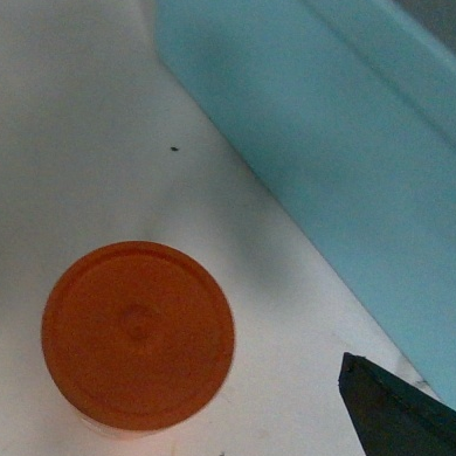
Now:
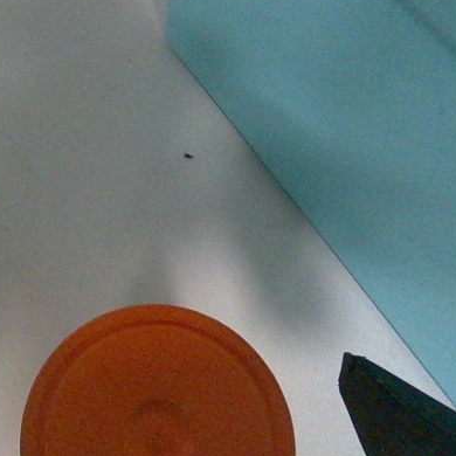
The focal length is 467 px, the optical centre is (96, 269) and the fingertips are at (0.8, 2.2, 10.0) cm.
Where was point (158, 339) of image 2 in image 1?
[141, 264]
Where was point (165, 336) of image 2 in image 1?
[145, 262]
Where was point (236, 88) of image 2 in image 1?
[226, 80]
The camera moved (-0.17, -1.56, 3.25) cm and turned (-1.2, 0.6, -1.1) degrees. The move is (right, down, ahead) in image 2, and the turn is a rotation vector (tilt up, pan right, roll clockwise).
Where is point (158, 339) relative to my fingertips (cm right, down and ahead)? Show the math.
In image 1: (141, 264)
Lens distortion: small
Corrected for the turn = (141, 264) rotated by (1.2, -0.6, 1.1) degrees = (136, 255)
Parallax in y = 255 - 339 = -84 px
Pixels from centre = 255 - 269 = -14 px
Depth = (focal length * move down - pixels from centre * move ahead) / parallax = (467 * (-1.56) - (-14) * 3.25) / (-84) = (-728.52 - (-45.5)) / (-84) = -683.02 / (-84) = 8.1 cm
Right of the camera = (x - centre x) * depth / focal length = (158 - 96) * 8.1 / 467 = 1.1 cm
Down from the camera = (y - centre y) * depth / focal length = (339 - 269) * 8.1 / 467 = 1.2 cm
From the fingertips = (right, down, depth) - fingertips = (1.1, 1.2, 8.1) - (0.8, 2.2, 10.0) = (0.3, -1.0, -1.9) cm
Between the fingers? no
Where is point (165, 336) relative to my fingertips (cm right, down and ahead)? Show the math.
In image 1: (145, 262)
Lens distortion: small
Corrected for the turn = (145, 262) rotated by (1.2, -0.6, 1.1) degrees = (140, 253)
Parallax in y = 253 - 336 = -83 px
Pixels from centre = 253 - 269 = -16 px
Depth = (focal length * move down - pixels from centre * move ahead) / parallax = (467 * (-1.56) - (-16) * 3.25) / (-83) = (-728.52 - (-52)) / (-83) = -676.52 / (-83) = 8.2 cm
Right of the camera = (x - centre x) * depth / focal length = (165 - 96) * 8.2 / 467 = 1.2 cm
Down from the camera = (y - centre y) * depth / focal length = (336 - 269) * 8.2 / 467 = 1.2 cm
From the fingertips = (right, down, depth) - fingertips = (1.2, 1.2, 8.2) - (0.8, 2.2, 10.0) = (0.4, -1.0, -1.8) cm
Between the fingers? no
